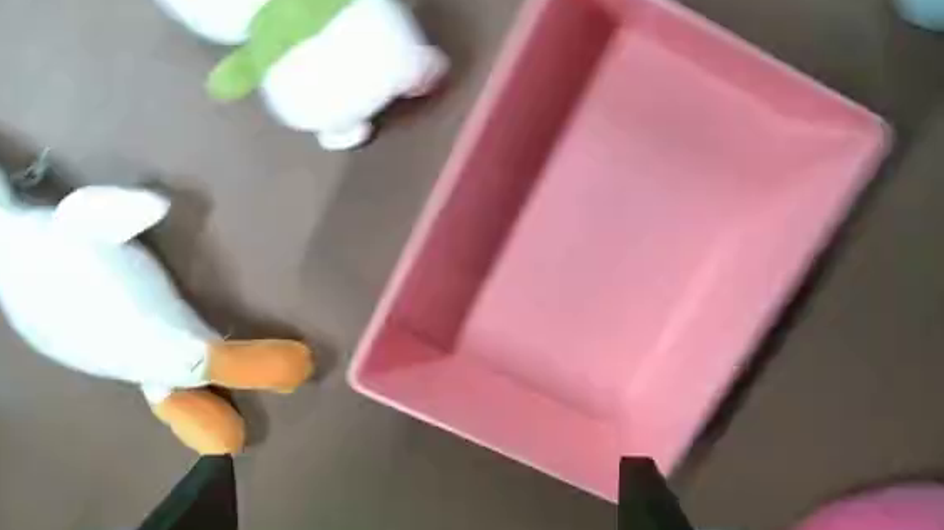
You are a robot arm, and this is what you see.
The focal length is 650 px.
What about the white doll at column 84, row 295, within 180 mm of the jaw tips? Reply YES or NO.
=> NO
